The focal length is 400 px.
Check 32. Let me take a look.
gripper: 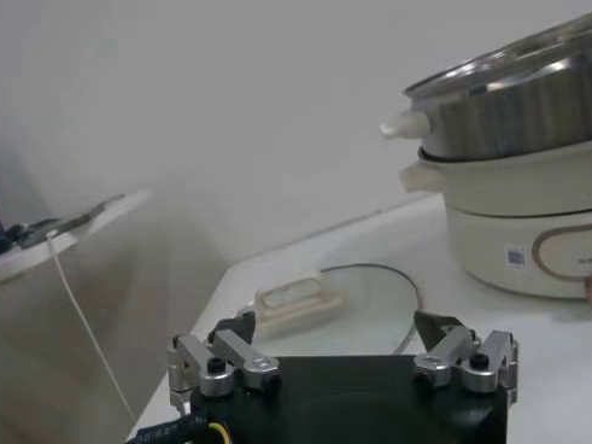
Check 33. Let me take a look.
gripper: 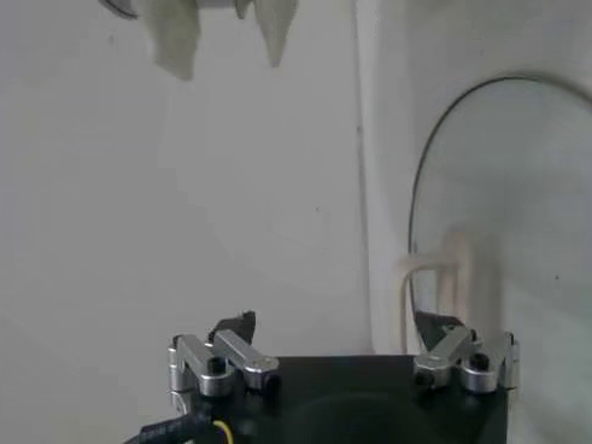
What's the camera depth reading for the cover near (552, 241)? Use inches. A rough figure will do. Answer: 8
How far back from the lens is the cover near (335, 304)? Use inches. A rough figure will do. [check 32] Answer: 18
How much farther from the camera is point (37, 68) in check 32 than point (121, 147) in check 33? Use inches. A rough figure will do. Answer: 9
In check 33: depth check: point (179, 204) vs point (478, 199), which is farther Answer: point (179, 204)
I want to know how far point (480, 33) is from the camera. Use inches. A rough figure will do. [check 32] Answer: 26
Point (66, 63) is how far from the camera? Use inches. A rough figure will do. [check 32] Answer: 30
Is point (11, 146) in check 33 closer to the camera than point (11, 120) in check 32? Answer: Yes
